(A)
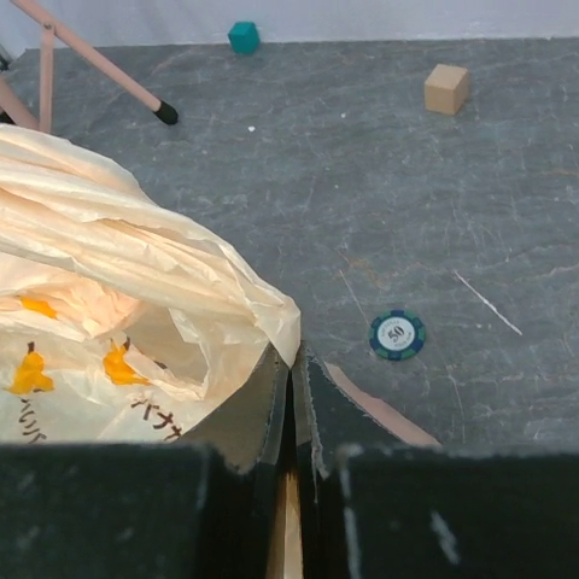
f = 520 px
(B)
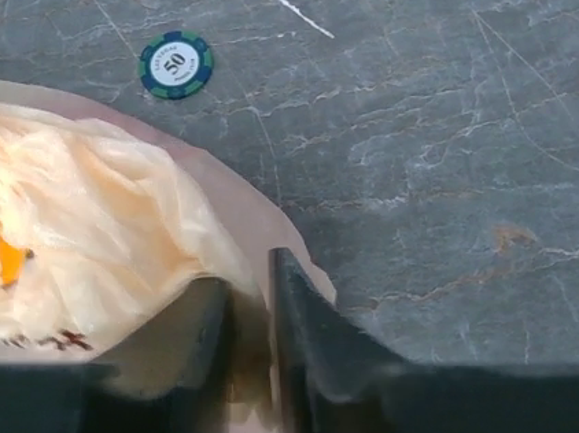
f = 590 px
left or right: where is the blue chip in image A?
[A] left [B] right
[B]

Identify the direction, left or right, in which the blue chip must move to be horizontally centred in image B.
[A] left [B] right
[B]

